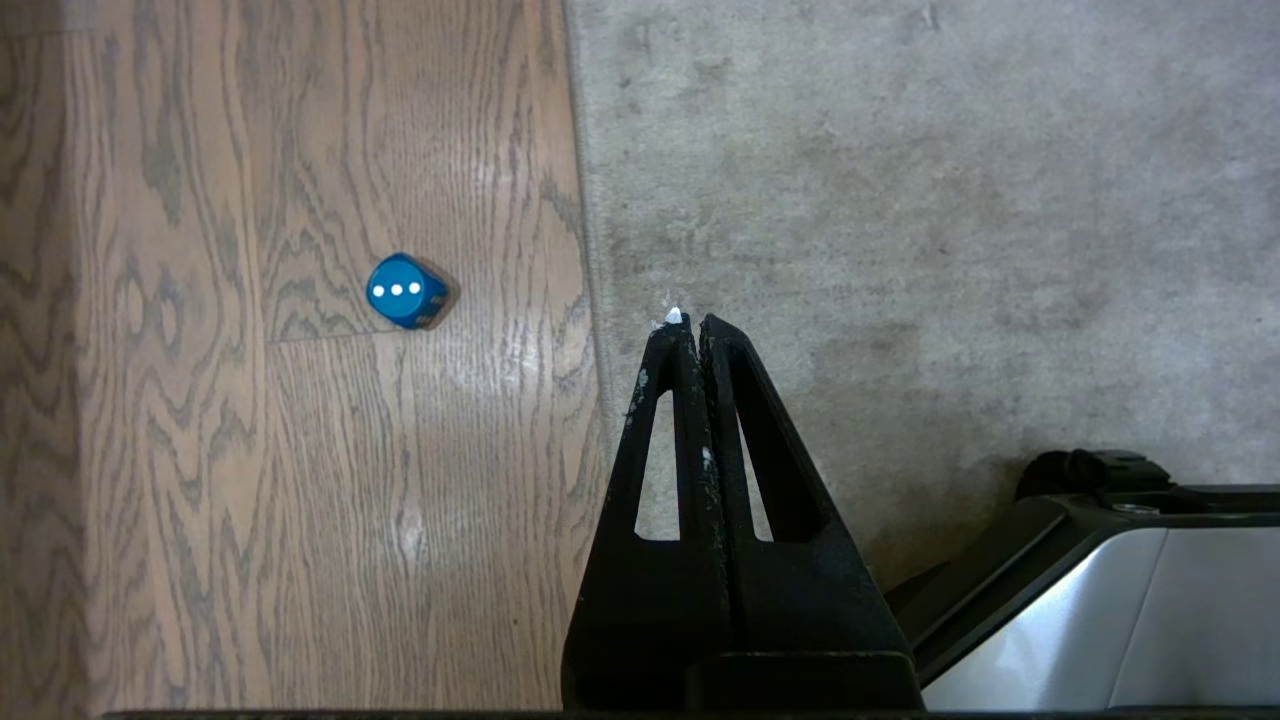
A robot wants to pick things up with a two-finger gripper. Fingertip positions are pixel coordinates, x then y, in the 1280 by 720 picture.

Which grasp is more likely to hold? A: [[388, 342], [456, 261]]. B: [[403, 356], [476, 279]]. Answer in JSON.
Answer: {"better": "A", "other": "slips"}

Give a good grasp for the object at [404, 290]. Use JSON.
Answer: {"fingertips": [[402, 248], [417, 340]]}

